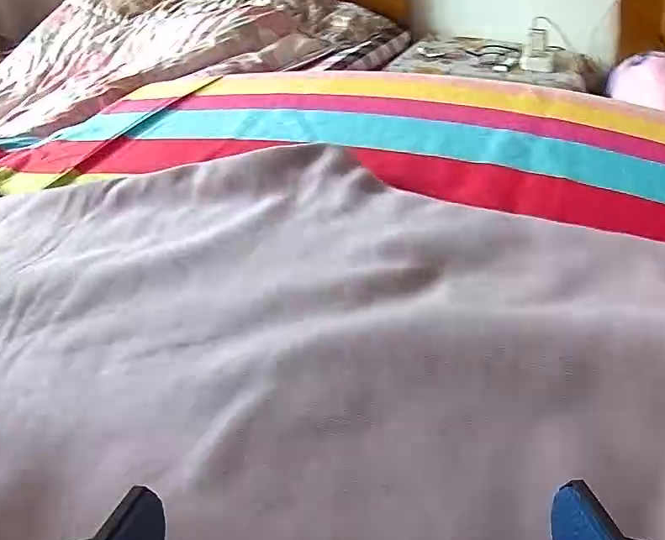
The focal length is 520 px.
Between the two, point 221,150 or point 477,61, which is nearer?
point 221,150

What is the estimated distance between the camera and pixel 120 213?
324mm

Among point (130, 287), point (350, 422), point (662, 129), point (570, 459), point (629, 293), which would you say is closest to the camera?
point (570, 459)

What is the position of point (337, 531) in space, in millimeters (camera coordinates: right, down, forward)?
(1, 76, 139)

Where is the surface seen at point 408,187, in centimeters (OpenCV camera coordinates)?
(4.6, -5.1, 31.7)

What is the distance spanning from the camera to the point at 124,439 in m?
0.179

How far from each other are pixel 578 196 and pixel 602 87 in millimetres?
1171

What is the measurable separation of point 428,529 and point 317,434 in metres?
0.050

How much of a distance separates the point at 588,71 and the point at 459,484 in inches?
54.71

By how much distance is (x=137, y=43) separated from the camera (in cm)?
144.0

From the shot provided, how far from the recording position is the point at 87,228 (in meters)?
0.319

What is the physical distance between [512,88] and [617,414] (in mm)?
376

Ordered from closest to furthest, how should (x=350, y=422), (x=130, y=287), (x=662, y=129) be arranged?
(x=350, y=422) → (x=130, y=287) → (x=662, y=129)

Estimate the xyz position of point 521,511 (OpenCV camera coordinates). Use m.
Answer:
(0.055, 0.069, 0.133)

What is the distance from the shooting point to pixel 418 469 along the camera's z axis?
15.1 cm

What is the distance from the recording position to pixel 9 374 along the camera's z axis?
0.222 meters

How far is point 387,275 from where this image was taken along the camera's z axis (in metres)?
0.227

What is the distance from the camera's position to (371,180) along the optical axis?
296mm

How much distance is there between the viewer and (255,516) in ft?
0.480

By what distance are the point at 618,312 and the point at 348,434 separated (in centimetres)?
11.6

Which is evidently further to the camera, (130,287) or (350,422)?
(130,287)

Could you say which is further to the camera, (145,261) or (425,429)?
(145,261)

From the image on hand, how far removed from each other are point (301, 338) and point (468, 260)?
3.27 inches
